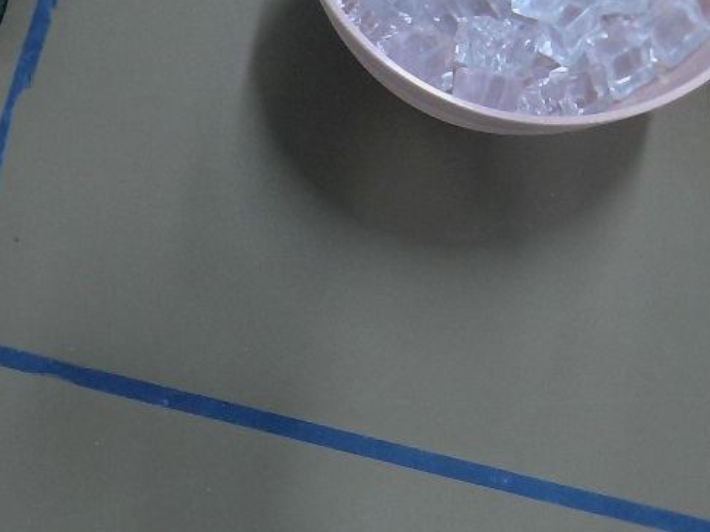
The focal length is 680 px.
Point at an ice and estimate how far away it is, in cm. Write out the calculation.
Location: (680, 27)
Edge pixels: (650, 43), (701, 12)
Size in pixels = √((701 - 650)² + (43 - 12)²) = 60 px
Actual size ≈ 2.5 cm
Distance = focal length · actual size / size in pixels = 680 · 2.5 / 60 = 28.3 cm
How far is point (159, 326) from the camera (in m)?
0.333
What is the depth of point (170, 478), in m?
0.328
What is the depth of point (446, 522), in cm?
33.0
